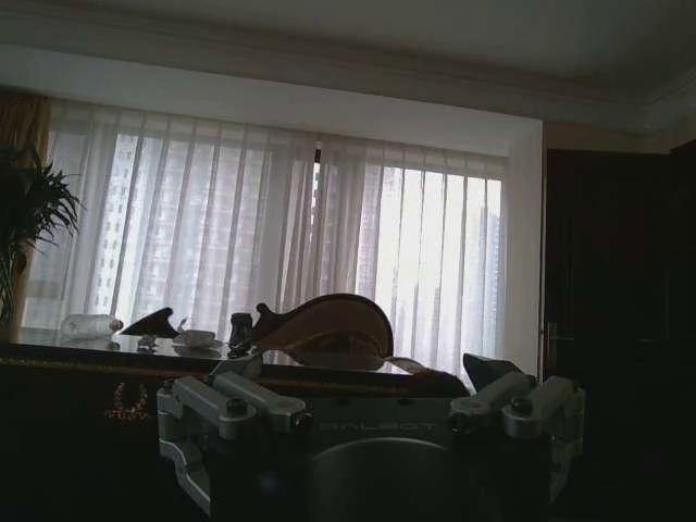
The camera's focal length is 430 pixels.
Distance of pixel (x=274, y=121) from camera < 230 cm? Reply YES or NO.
NO.
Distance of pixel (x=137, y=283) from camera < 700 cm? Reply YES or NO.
YES.
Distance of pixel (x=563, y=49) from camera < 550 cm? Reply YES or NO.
YES.
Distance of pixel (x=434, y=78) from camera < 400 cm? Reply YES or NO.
YES.
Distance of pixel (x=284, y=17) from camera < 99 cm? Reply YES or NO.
NO.
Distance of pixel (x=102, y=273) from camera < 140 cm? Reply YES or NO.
NO.
